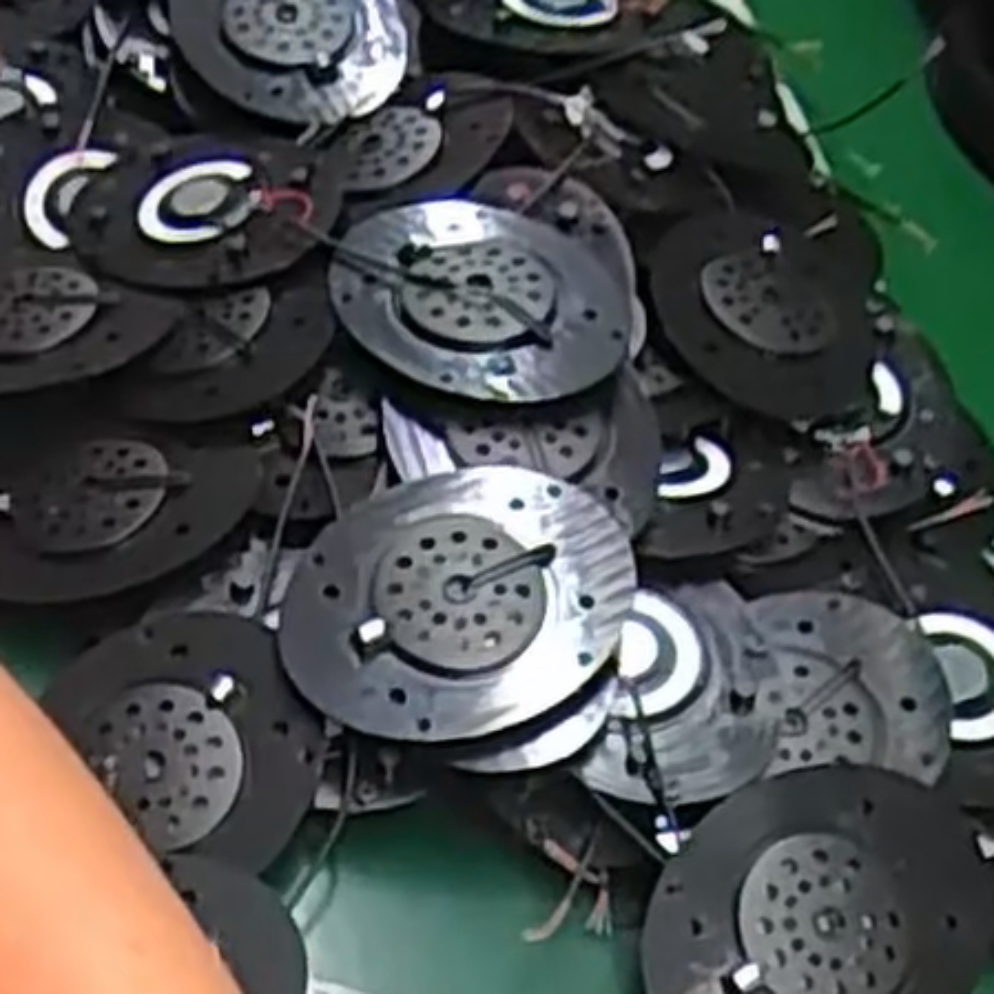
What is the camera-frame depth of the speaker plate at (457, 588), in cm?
38.5
